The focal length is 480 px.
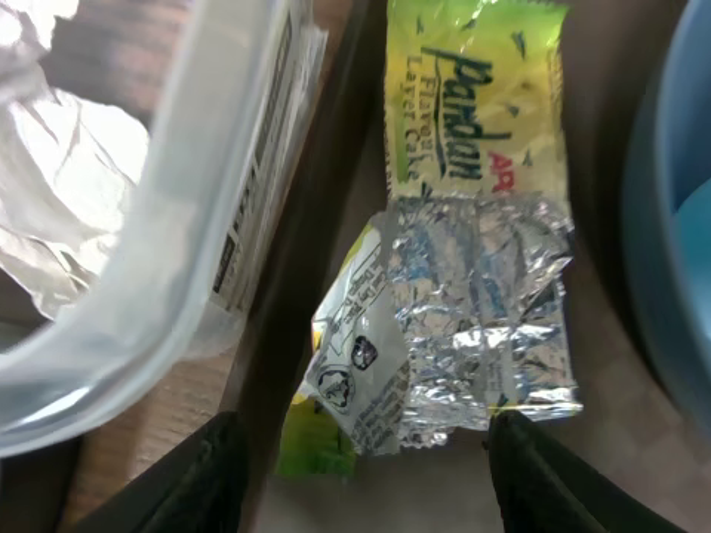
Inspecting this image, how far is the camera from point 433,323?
0.434 feet

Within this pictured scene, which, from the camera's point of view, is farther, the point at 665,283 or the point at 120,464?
the point at 120,464

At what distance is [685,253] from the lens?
0.129 m

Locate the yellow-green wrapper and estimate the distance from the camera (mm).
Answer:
(471, 96), 147 mm

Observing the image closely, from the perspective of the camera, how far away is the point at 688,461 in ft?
0.440

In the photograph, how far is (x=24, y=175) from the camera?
11.3cm

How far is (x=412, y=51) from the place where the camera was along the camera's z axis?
0.481ft

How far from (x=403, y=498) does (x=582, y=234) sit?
0.095 m

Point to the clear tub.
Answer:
(208, 193)

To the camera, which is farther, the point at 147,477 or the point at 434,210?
the point at 434,210

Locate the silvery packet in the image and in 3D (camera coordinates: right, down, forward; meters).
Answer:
(482,320), at (0.035, 0.015, 0.131)

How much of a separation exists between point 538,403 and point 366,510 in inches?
2.11

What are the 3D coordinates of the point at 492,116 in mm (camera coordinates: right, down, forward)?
(42, -46, 146)

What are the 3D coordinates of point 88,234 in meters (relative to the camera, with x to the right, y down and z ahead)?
(-0.066, -0.008, 0.119)

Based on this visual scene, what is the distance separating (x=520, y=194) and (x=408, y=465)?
0.271 feet

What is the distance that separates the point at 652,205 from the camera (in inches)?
4.07

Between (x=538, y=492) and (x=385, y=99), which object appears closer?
(x=538, y=492)

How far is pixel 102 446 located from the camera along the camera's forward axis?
13.0 centimetres

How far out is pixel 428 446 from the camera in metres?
0.123

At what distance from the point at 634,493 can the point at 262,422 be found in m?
0.106
